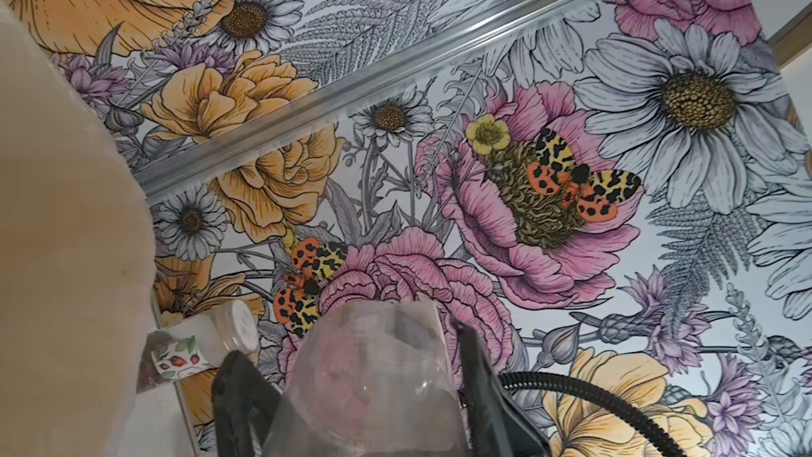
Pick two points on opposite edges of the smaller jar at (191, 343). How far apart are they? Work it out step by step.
True size ≈ 6.3 cm
Opposite edges: (182, 320), (203, 370)
Size in the image = √((203 - 182)² + (370 - 320)²) = 54 px
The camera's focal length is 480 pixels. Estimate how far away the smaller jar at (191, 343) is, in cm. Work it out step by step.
Depth = focal length · true size / size in the image = 480 · 6.3 / 54 = 56.0 cm
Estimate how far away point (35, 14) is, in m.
0.456
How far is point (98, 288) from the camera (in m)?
0.234
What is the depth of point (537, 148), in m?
0.718
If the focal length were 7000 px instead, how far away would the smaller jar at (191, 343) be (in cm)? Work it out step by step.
Depth = focal length · true size / size in the image = 7000 · 6.3 / 54 = 816.7 cm
